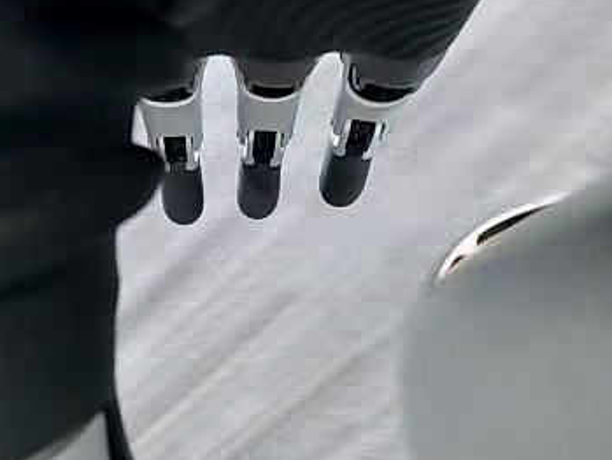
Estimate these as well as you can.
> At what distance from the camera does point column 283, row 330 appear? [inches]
Somewhere near 24.1 inches.
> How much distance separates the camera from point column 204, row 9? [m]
Estimated at 0.061 metres.
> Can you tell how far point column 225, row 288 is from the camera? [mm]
It's roughly 640 millimetres from the lens.
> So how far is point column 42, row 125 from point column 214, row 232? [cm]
Looks like 61.3 centimetres.
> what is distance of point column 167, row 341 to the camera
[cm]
That's 65.7 centimetres.
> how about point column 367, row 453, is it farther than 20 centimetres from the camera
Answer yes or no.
Yes
